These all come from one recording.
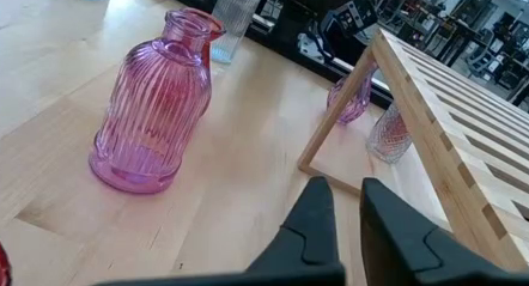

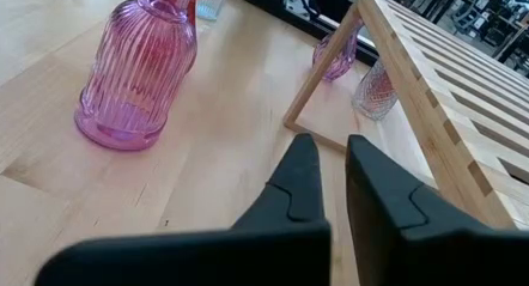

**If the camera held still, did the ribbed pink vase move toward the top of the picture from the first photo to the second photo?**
Yes.

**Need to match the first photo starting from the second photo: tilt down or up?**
Up.

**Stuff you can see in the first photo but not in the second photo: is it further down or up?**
Up.

